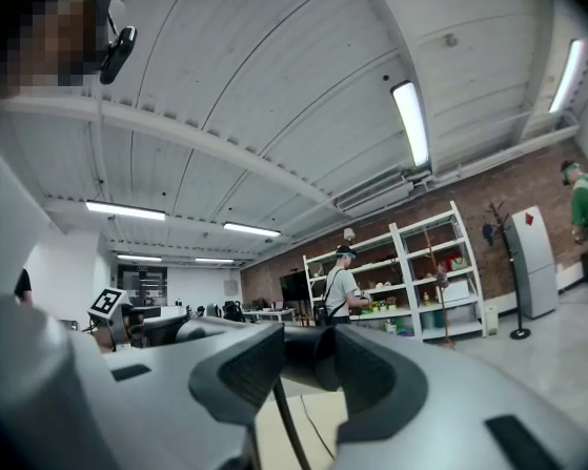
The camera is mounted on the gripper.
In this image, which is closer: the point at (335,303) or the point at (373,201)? The point at (335,303)
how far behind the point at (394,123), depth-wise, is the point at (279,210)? 6.0 feet
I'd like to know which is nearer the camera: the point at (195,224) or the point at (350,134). The point at (350,134)
